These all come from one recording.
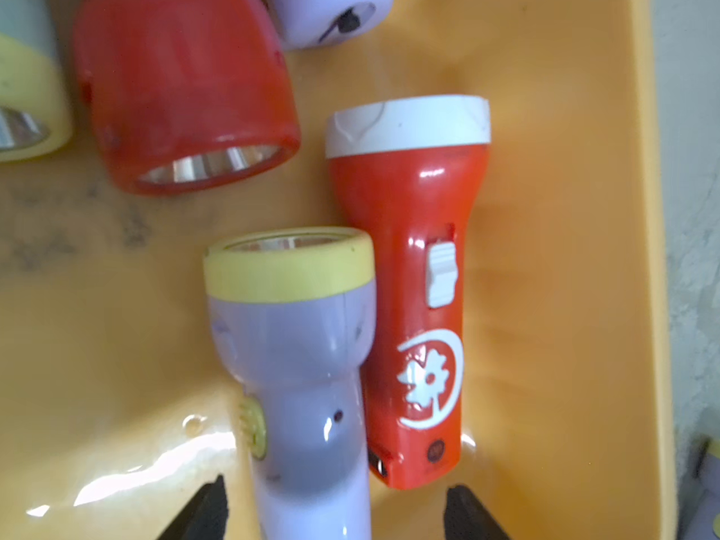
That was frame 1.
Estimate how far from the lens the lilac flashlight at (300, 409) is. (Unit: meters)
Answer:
~0.097m
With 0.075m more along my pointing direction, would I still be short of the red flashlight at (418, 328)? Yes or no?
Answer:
no
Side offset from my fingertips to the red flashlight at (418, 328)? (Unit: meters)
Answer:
right by 0.023m
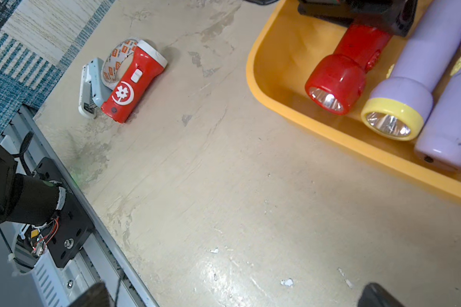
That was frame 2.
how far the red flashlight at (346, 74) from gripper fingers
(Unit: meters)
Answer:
~0.207m
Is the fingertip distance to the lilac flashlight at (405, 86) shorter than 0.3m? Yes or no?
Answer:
yes
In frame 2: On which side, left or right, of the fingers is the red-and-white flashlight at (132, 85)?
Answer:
left
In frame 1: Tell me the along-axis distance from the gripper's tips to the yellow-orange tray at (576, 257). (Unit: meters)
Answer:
~0.038m
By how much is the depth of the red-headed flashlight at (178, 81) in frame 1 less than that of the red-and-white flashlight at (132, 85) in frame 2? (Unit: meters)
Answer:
0.314m
